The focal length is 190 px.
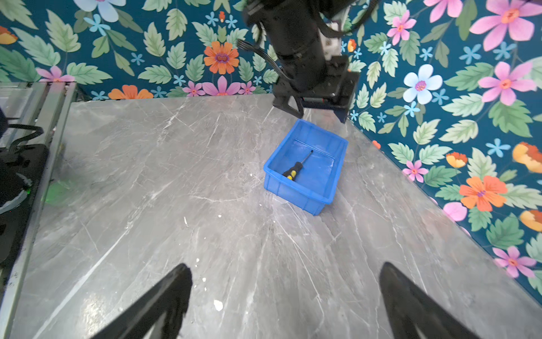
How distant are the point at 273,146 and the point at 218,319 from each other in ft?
1.111

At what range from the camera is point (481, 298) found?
0.332 meters

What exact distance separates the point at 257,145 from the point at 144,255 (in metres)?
0.294

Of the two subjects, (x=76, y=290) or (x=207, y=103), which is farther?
(x=207, y=103)

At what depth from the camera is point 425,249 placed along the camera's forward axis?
14.80 inches

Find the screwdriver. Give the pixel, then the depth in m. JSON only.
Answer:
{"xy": [294, 169], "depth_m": 0.416}

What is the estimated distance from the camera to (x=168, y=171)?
0.362m

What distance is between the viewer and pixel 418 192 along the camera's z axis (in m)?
0.485

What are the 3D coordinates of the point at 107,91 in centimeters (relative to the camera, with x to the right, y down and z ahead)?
(-44.7, -17.3, 48.7)

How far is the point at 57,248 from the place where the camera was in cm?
24.6

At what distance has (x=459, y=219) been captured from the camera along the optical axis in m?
0.449

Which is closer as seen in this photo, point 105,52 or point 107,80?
point 105,52

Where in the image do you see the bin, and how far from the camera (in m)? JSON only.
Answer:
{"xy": [293, 191], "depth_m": 0.343}

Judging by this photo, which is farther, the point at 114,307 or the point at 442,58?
the point at 442,58

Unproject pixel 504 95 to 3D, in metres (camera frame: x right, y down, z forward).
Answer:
(0.429, -0.123, 0.362)

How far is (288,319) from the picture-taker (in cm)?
25.0

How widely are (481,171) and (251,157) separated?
499 mm

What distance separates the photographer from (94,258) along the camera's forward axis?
0.248 m

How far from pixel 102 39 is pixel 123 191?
13.63 inches
